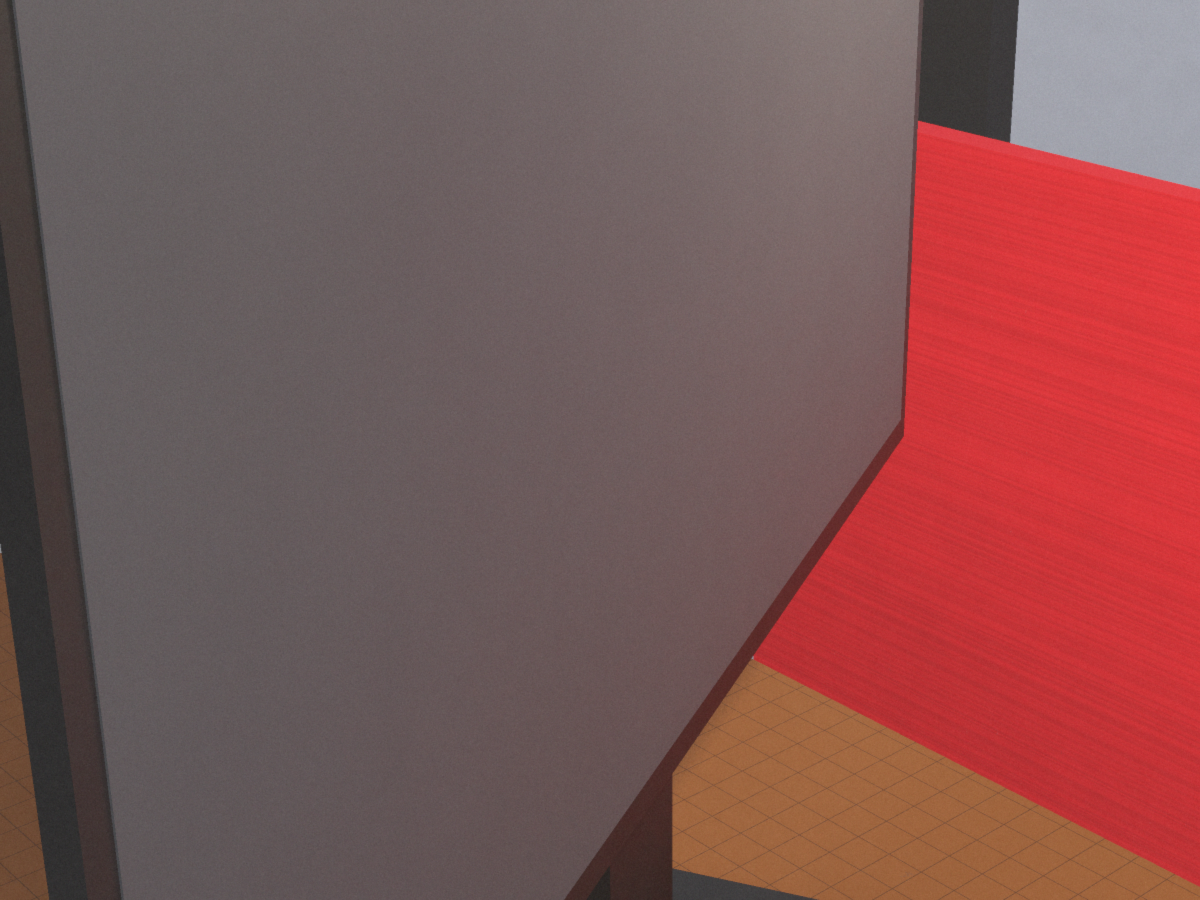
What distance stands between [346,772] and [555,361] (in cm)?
12.5

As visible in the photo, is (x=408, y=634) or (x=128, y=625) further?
(x=408, y=634)

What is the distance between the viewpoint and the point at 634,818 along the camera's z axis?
2.071 ft

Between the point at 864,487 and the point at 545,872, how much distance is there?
0.321 meters

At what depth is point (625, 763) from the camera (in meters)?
0.615

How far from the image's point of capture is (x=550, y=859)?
56.8 centimetres

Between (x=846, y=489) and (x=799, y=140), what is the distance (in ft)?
0.561

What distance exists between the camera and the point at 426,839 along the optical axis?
0.489 meters

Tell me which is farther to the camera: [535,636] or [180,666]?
[535,636]

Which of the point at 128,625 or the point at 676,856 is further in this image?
the point at 676,856

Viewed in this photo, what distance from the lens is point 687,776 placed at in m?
0.887

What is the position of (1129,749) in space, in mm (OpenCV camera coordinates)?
(316, 179, 1284)

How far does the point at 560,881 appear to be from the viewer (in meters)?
0.577

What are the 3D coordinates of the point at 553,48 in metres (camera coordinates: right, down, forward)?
(-0.011, -0.093, 0.496)

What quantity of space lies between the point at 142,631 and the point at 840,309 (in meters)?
0.448

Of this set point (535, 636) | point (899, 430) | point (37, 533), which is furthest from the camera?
point (899, 430)

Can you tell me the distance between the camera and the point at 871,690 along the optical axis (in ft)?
4.745

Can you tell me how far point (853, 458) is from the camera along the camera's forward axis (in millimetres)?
822

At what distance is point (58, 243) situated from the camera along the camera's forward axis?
1.074 feet

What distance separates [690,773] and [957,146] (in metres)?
0.514

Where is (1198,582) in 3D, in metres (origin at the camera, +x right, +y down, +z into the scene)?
(0.337, 0.075, 1.211)

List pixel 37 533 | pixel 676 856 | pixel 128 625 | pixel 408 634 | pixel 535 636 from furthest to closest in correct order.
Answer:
pixel 676 856 → pixel 535 636 → pixel 408 634 → pixel 128 625 → pixel 37 533

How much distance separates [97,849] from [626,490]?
24.7 cm
